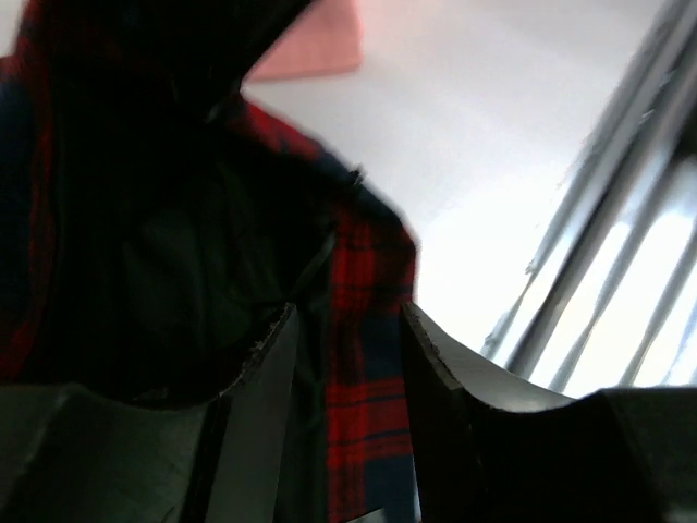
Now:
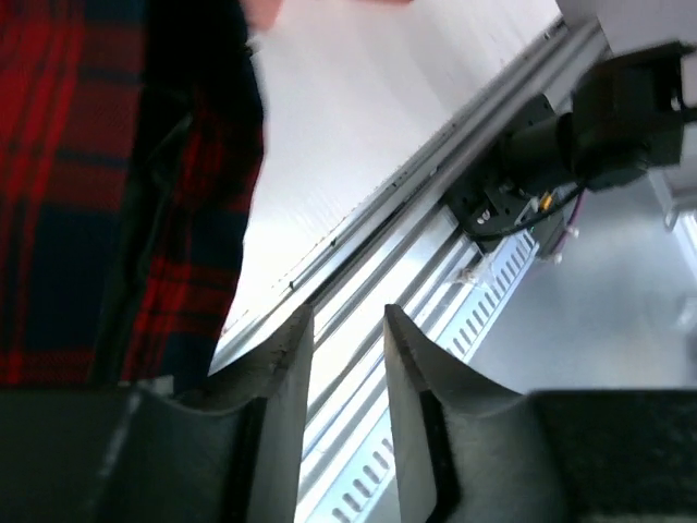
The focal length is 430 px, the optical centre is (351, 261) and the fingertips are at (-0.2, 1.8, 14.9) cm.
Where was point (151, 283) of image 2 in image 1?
[332, 413]
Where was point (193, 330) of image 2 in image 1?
[385, 452]
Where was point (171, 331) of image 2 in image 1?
[365, 459]
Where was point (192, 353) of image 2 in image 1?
[393, 478]
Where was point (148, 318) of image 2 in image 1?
[339, 451]
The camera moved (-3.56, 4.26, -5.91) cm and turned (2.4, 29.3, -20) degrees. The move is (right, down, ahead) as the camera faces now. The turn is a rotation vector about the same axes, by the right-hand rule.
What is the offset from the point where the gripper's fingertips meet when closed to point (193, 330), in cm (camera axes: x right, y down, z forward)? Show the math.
Match in image 1: (385, 452)
Lens distortion: small
Without the rotation = (385, 452) rotated by (-2.4, -29.3, 20) degrees = (68, 461)
Disparity in y = 461 - 330 = 131 px
Pixels from centre = 461 - 261 = 200 px
Depth = (focal length * move down - pixels from centre * move ahead) / disparity = (430 * 4.26 - 200 * (-5.91)) / 131 = (1831.8 - (-1182)) / 131 = 3013.8 / 131 = 23.0 cm
Right of the camera = (x - centre x) * depth / focal length = (193 - 351) * 23.0 / 430 = -8.5 cm
Down from the camera = (y - centre y) * depth / focal length = (330 - 261) * 23.0 / 430 = 3.7 cm
From the fingertips = (right, down, depth) - fingertips = (-8.5, 3.7, 23.0) - (-0.2, 1.8, 14.9) = (-8.3, 1.9, 8.1) cm
Would the fingertips close on that exact spot? no
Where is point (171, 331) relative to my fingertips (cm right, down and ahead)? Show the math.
Match in image 1: (365, 459)
Lens distortion: small
Without the rotation = (365, 459) rotated by (-2.4, -29.3, 20) degrees = (37, 467)
Disparity in y = 467 - 331 = 136 px
Pixels from centre = 467 - 261 = 206 px
Depth = (focal length * move down - pixels from centre * move ahead) / disparity = (430 * 4.26 - 206 * (-5.91)) / 136 = (1831.8 - (-1217.46)) / 136 = 3049.26 / 136 = 22.4 cm
Right of the camera = (x - centre x) * depth / focal length = (171 - 351) * 22.4 / 430 = -9.4 cm
Down from the camera = (y - centre y) * depth / focal length = (331 - 261) * 22.4 / 430 = 3.6 cm
From the fingertips = (right, down, depth) - fingertips = (-9.4, 3.6, 22.4) - (-0.2, 1.8, 14.9) = (-9.2, 1.8, 7.5) cm
Would the fingertips close on that exact spot? no
